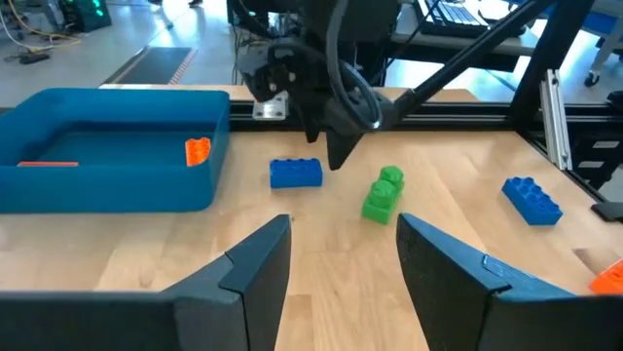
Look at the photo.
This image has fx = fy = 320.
In a top-to-bottom list of what's in the photo, would the orange block @ column 198, row 145 be placed after the small blue studded plastic brick @ column 541, row 214?
No
Should someone behind the camera, looking the same way, grab the small blue studded plastic brick @ column 541, row 214 with their left or right hand to avoid reaching across their body?
Right
Nudge the orange block @ column 198, row 145 a little leftward in the picture: are the small blue studded plastic brick @ column 541, row 214 and the orange block @ column 198, row 145 then closer together or further apart?
Further apart
If the camera image is displayed rotated a half-turn, which side, right or left, would the orange block @ column 198, row 145 be on relative to the blue block @ column 295, row 174?
Right
